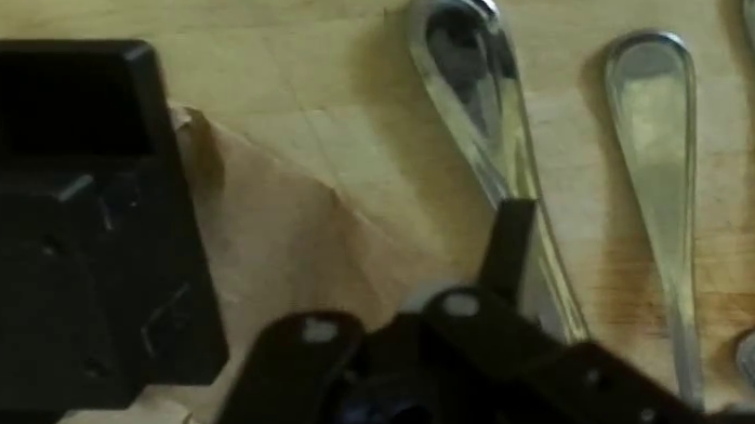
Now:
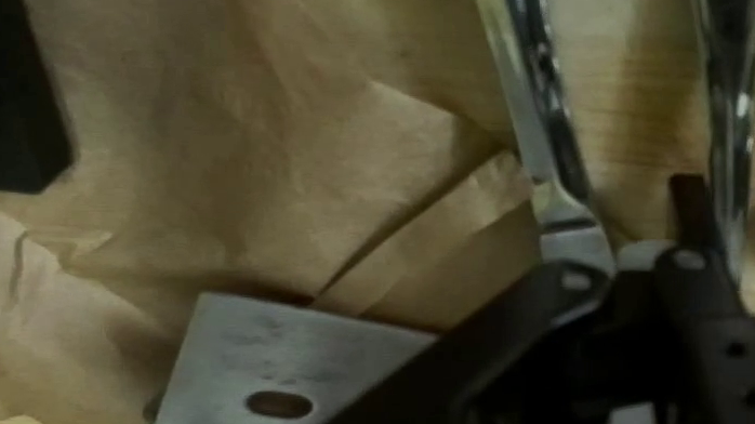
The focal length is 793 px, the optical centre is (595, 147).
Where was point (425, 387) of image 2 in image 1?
on the gripper
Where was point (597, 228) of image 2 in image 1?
hidden
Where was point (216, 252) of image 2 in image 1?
hidden
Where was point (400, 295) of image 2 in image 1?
out of view
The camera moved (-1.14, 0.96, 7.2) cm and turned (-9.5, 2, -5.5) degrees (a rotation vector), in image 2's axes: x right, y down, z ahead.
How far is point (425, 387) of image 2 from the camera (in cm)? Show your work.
Match in image 1: it moves with the camera, so can't triangulate
Depth by eye ≈ 9.6 cm
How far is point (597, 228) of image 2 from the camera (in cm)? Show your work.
Match in image 1: hidden, so can't triangulate
Depth by eye ≈ 17.3 cm
